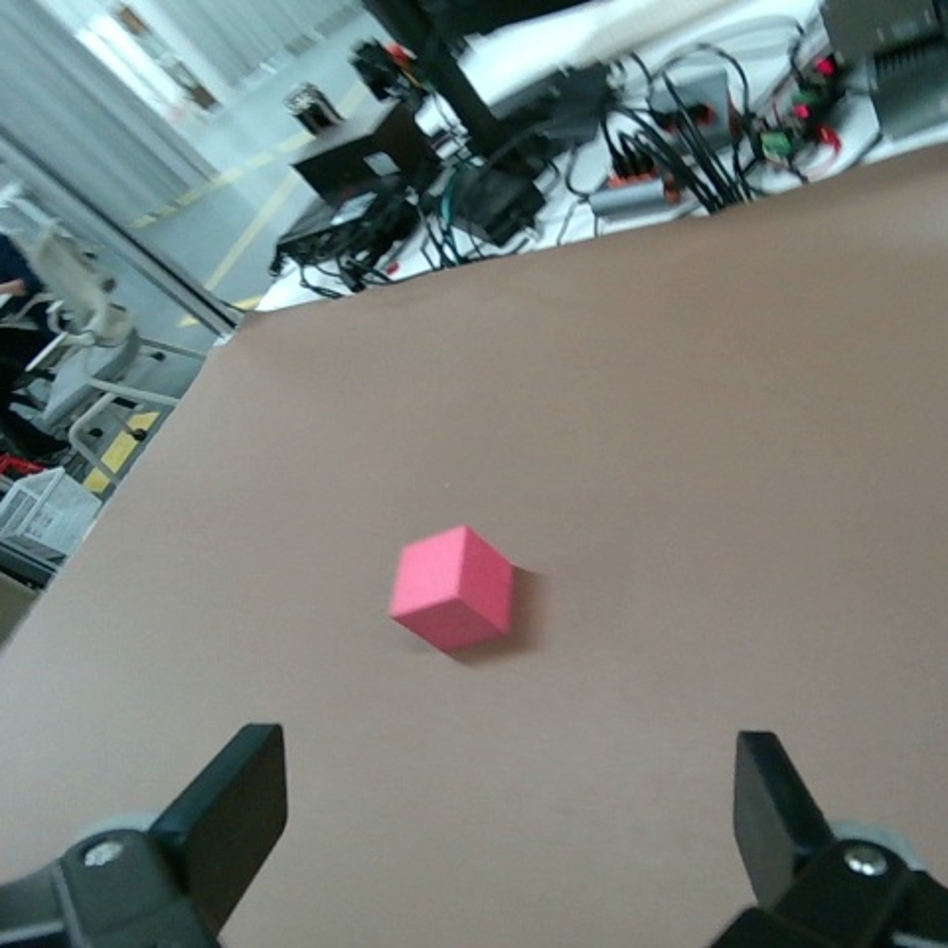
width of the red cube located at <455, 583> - 0.081m
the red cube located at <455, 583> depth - 0.511m
